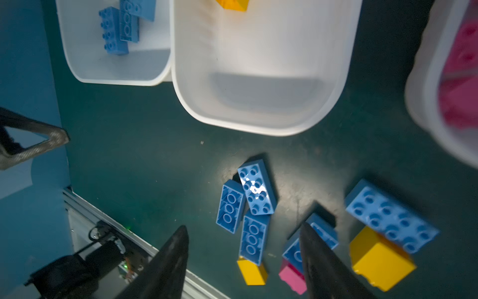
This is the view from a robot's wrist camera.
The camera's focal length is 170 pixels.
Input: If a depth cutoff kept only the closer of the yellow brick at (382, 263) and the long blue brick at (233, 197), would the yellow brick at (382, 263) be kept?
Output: Yes
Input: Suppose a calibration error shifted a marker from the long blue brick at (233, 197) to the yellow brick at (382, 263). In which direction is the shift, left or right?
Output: Right
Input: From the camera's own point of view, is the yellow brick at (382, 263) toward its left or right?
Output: Right
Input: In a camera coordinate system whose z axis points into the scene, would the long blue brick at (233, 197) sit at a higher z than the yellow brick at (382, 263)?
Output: Yes
